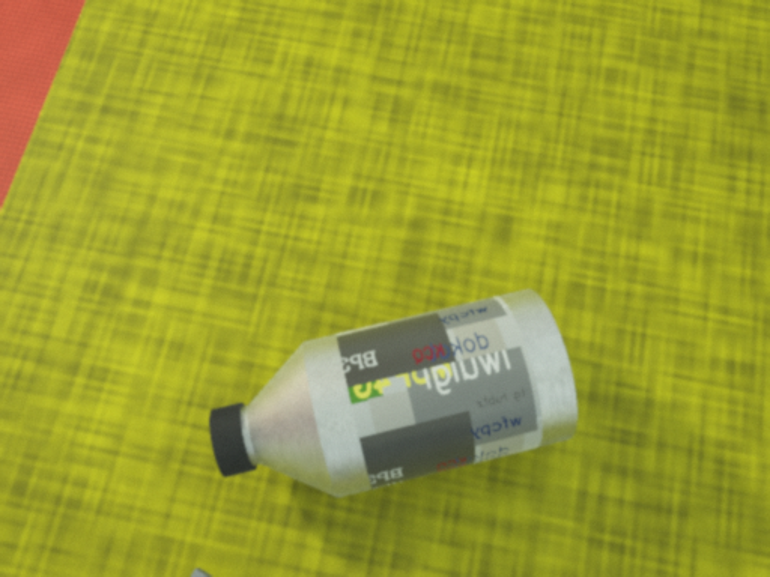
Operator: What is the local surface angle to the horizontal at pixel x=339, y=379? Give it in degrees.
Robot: 15
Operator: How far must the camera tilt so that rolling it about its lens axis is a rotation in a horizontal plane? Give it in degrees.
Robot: 17
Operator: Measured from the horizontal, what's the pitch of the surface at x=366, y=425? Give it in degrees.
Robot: 19
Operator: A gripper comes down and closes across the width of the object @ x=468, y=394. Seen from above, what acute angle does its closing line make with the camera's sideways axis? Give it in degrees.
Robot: 76
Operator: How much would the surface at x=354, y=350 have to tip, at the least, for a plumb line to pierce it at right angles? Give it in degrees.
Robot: 37
